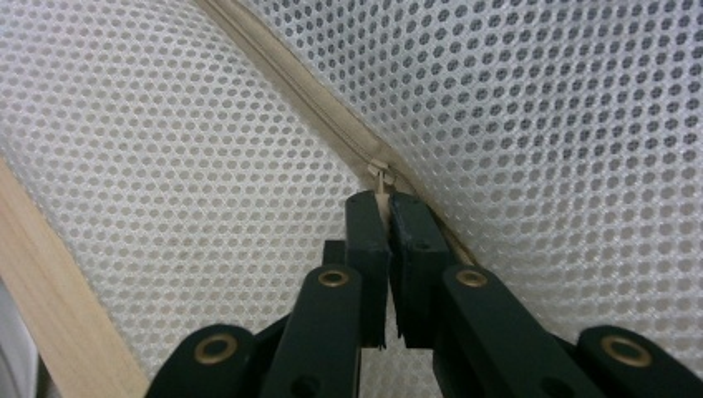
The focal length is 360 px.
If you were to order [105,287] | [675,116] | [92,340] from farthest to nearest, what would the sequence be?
1. [92,340]
2. [105,287]
3. [675,116]

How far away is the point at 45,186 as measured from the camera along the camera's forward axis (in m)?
0.111

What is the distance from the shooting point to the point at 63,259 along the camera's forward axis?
0.449 ft

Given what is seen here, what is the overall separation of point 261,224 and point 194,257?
0.82 inches

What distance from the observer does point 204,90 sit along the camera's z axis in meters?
0.123

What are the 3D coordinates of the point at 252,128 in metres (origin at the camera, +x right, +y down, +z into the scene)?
(-0.032, -0.023, 0.117)

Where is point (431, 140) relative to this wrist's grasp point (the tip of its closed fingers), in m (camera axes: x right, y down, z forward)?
(0.017, -0.027, 0.000)

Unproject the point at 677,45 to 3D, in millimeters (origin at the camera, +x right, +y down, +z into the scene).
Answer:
(72, -34, 79)

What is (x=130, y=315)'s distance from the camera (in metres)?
0.101

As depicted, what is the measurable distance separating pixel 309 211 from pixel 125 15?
101 mm

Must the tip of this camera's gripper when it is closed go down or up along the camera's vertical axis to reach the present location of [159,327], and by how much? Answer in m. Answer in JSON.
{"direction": "down", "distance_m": 0.027}

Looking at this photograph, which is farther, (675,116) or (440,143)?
(440,143)

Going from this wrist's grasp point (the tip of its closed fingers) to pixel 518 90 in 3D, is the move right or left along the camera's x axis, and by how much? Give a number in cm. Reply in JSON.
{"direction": "right", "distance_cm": 3.2}

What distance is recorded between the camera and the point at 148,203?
106 millimetres

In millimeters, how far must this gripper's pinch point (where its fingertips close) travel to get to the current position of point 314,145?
33

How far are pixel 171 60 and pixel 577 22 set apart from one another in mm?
122

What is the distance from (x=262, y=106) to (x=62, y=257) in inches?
3.88

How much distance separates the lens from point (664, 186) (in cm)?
8.2

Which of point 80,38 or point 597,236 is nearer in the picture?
point 597,236

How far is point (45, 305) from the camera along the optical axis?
5.18 inches

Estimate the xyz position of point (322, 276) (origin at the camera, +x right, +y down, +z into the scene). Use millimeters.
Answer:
(-5, 14, 68)

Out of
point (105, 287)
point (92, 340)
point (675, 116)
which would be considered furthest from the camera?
point (92, 340)

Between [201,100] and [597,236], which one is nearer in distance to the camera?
[597,236]

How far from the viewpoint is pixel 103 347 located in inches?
4.91

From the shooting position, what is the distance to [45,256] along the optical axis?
0.138 m

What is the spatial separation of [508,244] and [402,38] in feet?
0.203

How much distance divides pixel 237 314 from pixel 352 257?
0.147 ft
